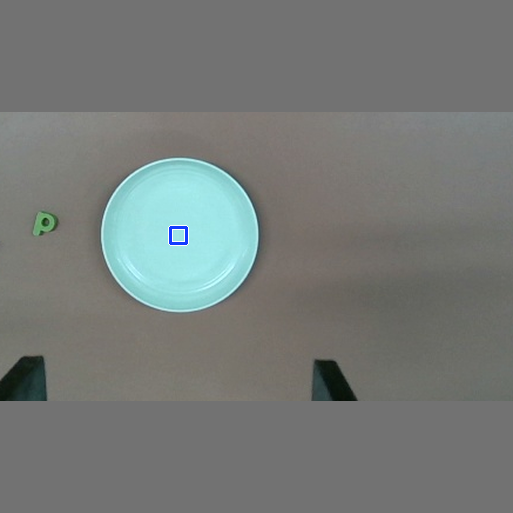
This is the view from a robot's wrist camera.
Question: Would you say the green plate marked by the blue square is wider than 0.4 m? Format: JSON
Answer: {"answer": false}

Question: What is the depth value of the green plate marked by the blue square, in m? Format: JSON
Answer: {"answer_m": 0.597}

